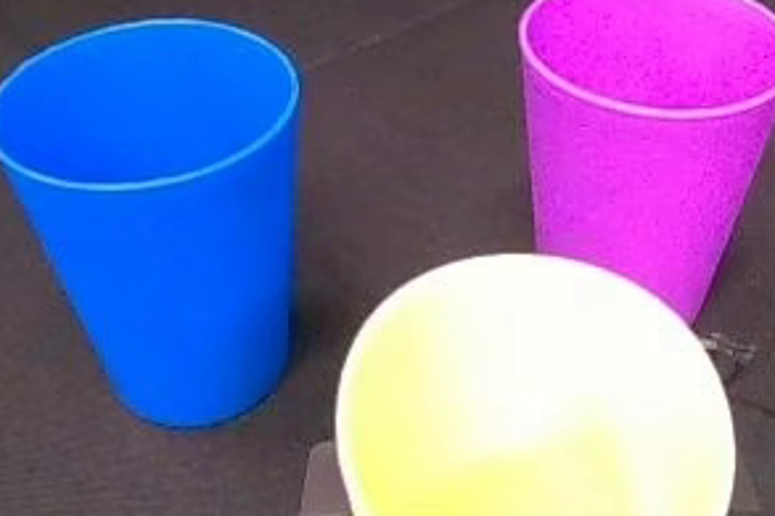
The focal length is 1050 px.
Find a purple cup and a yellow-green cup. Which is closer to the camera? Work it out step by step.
Purple cup: at (654, 130), depth ≈ 21.5 cm
Yellow-green cup: at (525, 448), depth ≈ 18.7 cm
Compare the depths: 18.7 < 21.5
Closer to the camera: yellow-green cup
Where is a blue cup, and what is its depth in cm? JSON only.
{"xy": [152, 210], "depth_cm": 19.5}
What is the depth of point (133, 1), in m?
0.416
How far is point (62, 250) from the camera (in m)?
0.210
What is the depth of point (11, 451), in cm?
24.5
